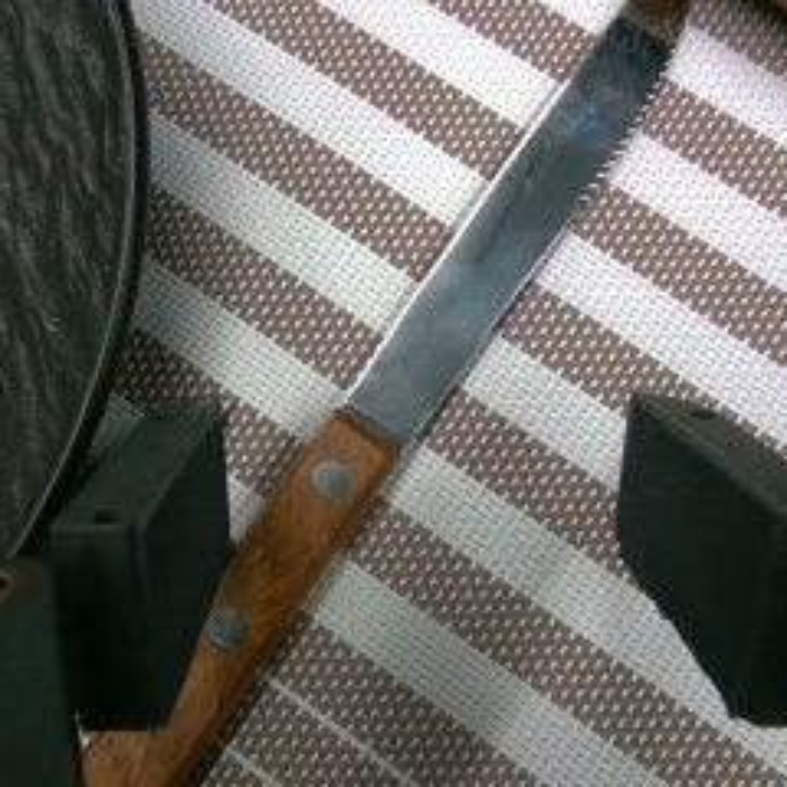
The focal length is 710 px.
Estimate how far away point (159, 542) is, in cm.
7.1
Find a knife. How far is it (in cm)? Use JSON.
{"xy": [306, 526], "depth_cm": 11.9}
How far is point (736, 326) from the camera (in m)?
0.124
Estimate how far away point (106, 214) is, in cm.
11.6
